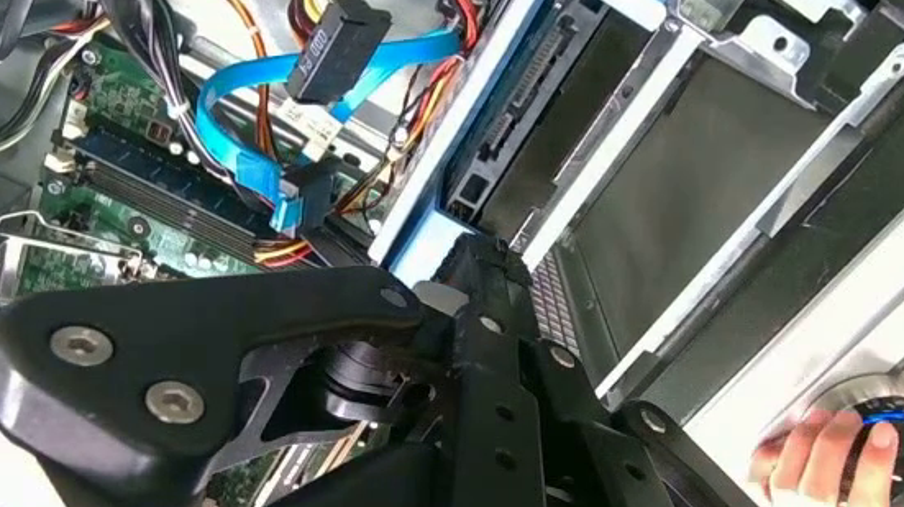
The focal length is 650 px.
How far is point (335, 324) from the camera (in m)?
0.100
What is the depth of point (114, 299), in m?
0.080
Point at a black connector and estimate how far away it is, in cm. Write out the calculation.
Position in the image: (350, 31)
Opposite edges: (310, 103), (365, 4)
Apparent size = √((365 − 310)² + (103 − 4)²) = 113 px
Real size ≈ 2.4 cm
Distance = focal length × real size / apparent size = 650 × 2.4 / 113 = 13.8 cm
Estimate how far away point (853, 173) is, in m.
0.152
